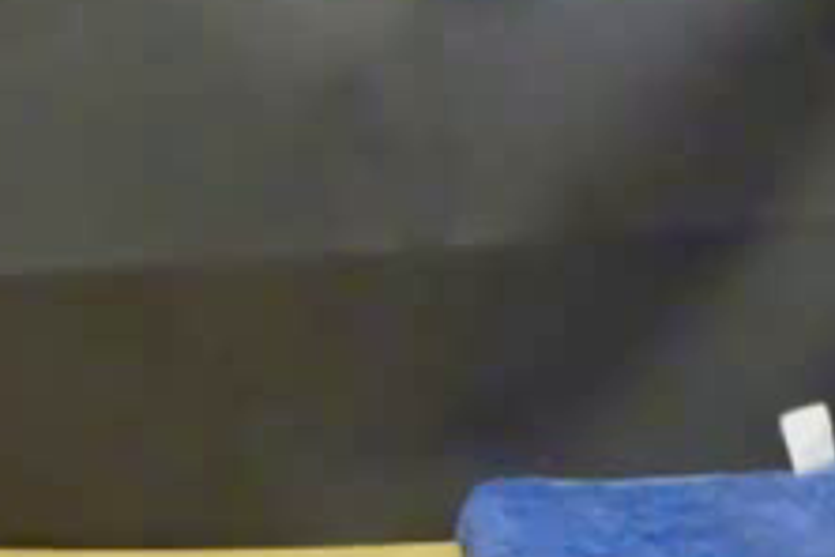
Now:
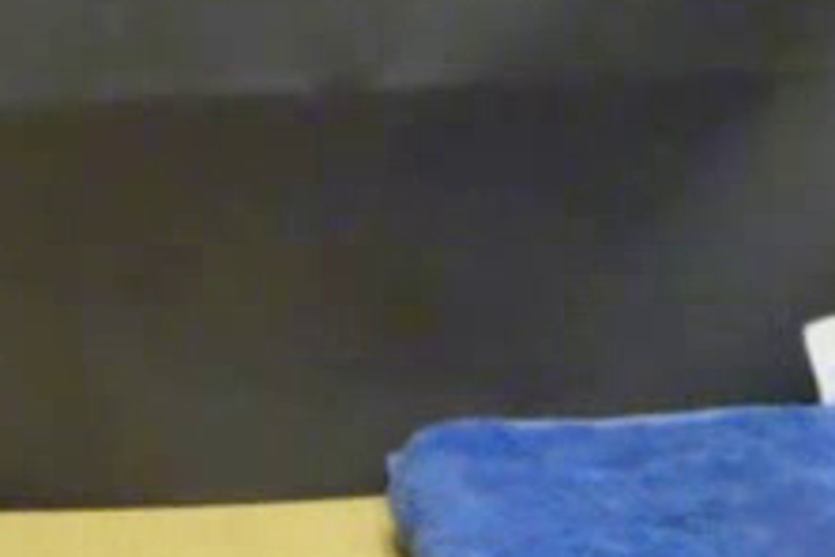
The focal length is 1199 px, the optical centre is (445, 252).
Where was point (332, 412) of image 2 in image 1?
[428, 481]
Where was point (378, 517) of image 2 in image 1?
[453, 549]
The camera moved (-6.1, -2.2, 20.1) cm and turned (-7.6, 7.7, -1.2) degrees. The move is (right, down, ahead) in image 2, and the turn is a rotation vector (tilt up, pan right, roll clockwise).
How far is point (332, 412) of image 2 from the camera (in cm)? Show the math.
In image 1: (428, 481)
Lens distortion: too large to triangulate
Estimated depth ≈ 51.1 cm
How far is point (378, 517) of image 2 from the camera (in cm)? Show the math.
In image 1: (453, 549)
Lens distortion: too large to triangulate
Estimated depth ≈ 49.8 cm
